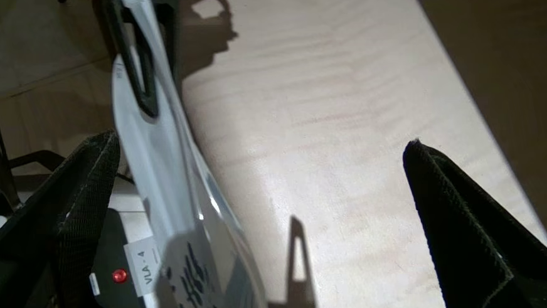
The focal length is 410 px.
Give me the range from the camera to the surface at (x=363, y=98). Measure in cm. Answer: Its depth is about 32.6 cm.
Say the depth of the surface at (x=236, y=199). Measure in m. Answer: Looks like 0.302 m.
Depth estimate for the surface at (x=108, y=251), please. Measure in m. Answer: That's 0.754 m.
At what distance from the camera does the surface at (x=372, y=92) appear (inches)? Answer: Depth: 12.9 in.
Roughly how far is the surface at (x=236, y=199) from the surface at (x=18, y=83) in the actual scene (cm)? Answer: That's roughly 110.4 cm.
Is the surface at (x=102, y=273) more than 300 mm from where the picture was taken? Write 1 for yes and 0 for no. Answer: 1
